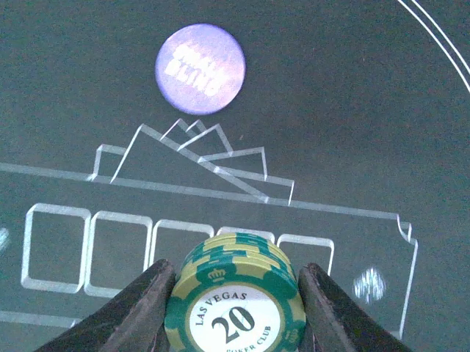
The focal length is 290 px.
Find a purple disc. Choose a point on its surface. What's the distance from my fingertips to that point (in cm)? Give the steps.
Where the fingertips would meet: at (238, 277), depth ≈ 9.5 cm
Purple disc: at (200, 64), depth ≈ 15.4 cm
Ahead = object depth - fingertip depth = 15.4 - 9.5 = 5.9 cm
Right of the fingertips ≈ -2.0 cm
Down from the fingertips ≈ -9.4 cm
Straight-line distance = √(ahead² + right² + down²) = √(5.9² + (-2.0)² + (-9.4)²) = 11.3 cm
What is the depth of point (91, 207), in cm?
16.1
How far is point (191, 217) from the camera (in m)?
0.163
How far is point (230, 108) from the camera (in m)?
0.159
